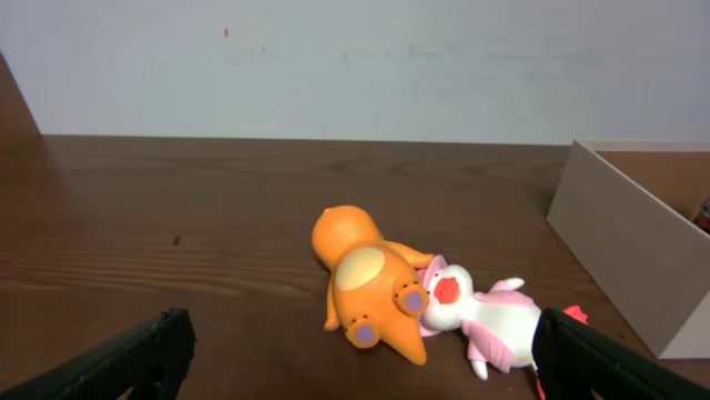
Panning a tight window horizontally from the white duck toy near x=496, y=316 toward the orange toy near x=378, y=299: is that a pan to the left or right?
left
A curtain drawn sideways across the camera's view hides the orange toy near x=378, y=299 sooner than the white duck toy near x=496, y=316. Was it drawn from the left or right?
left
